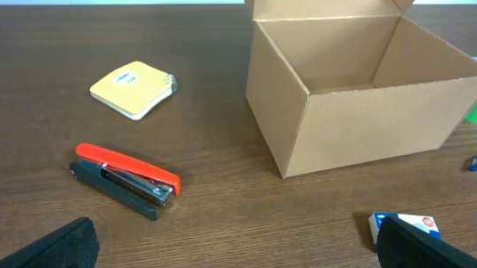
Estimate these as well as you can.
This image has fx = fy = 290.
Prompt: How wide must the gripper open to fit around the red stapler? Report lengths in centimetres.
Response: 3.8cm

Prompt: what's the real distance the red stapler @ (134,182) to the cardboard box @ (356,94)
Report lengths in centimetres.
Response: 19.8cm

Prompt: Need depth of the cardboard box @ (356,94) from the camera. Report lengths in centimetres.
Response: 22.7cm

